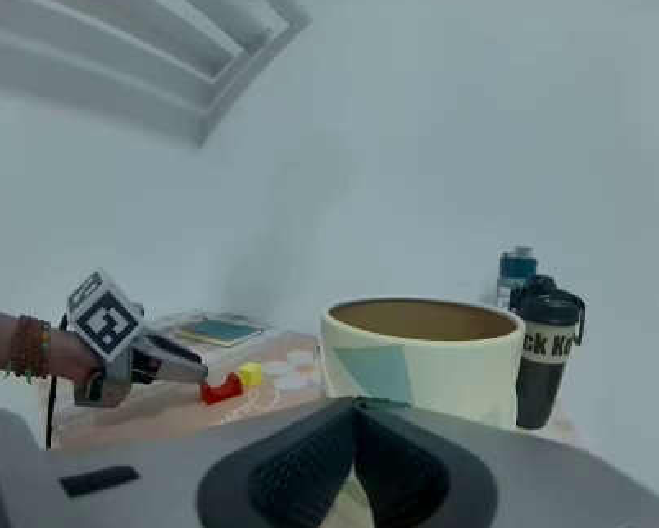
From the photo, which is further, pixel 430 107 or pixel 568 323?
pixel 430 107

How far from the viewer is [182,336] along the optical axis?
61.8 centimetres

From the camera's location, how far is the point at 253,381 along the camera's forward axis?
1.312 feet

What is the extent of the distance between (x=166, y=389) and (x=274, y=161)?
2.288 ft

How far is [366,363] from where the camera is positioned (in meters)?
0.144

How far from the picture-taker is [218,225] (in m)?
0.913

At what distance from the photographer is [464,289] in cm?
52.0

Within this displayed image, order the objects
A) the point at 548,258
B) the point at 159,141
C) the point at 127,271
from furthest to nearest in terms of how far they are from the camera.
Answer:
the point at 159,141
the point at 127,271
the point at 548,258

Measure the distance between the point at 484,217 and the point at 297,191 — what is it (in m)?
0.522

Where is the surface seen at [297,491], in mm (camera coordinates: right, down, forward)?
(-12, 74, 63)

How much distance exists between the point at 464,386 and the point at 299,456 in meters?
0.105

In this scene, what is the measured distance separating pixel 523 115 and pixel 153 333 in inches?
34.32

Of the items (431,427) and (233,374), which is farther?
(233,374)

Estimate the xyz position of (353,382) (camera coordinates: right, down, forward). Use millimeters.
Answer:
(15, 77, 150)

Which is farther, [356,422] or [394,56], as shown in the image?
[394,56]

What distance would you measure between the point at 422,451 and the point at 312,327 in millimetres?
671

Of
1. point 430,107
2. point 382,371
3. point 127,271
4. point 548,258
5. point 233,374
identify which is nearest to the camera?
point 382,371

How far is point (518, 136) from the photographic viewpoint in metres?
0.451

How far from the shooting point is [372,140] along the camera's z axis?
2.040ft

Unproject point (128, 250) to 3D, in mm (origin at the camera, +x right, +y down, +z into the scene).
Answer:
(-732, -56, 778)

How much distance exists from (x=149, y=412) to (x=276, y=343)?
35.4 centimetres

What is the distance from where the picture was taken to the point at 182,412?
0.304 metres

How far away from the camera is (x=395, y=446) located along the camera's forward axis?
0.070 meters
